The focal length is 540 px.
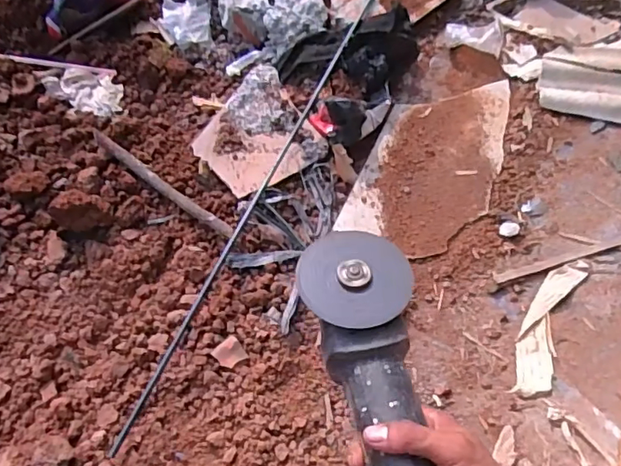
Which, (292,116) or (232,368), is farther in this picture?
(292,116)

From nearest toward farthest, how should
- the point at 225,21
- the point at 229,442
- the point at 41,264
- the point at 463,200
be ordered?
1. the point at 229,442
2. the point at 41,264
3. the point at 463,200
4. the point at 225,21

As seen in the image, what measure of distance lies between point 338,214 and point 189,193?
8.39 inches

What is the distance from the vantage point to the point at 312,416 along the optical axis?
0.618 m

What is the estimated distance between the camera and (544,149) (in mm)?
836

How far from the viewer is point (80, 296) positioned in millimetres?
683

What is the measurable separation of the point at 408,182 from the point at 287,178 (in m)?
0.174

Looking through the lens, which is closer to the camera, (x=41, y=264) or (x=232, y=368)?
(x=232, y=368)

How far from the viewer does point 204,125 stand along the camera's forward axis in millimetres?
832

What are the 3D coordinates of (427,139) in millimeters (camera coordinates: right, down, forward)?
(176, -142, 833)

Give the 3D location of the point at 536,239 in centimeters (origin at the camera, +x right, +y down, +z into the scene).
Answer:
(30.6, 0.9, 75.7)

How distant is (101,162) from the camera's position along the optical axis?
764mm

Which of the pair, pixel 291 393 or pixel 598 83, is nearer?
pixel 291 393

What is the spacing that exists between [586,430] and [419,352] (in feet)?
0.633

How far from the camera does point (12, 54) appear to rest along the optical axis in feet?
2.713

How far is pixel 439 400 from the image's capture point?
63.7 cm

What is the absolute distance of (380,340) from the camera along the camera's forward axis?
1.456 feet

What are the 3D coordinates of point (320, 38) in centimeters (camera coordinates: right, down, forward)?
(1.5, -30.9, 86.7)

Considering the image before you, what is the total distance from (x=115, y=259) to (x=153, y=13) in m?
0.456

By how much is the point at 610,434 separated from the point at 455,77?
0.570 metres

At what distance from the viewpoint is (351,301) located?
0.455m

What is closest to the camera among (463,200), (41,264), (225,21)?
(41,264)

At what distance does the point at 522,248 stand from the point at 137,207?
0.529 m
